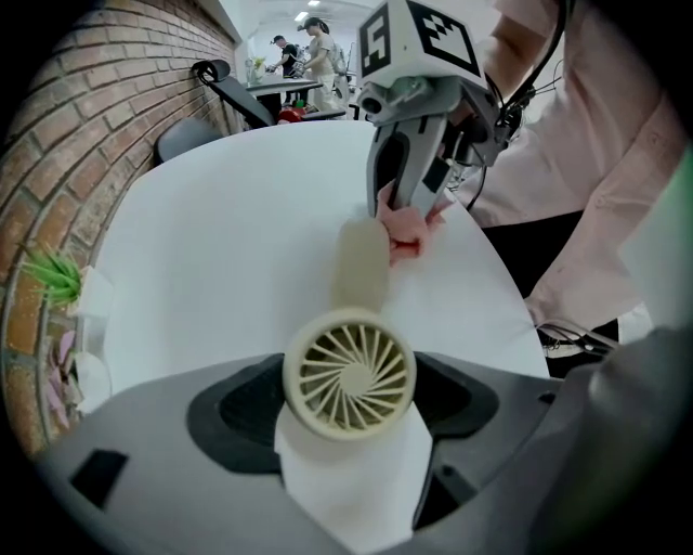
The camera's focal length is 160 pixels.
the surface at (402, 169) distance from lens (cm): 11.0
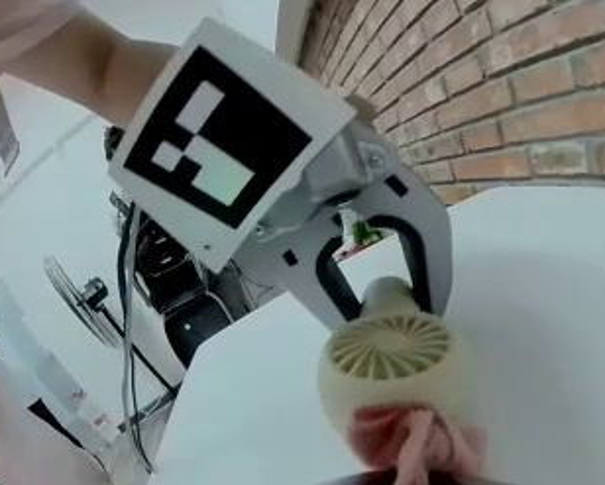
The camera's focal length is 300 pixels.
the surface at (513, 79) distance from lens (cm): 36.5
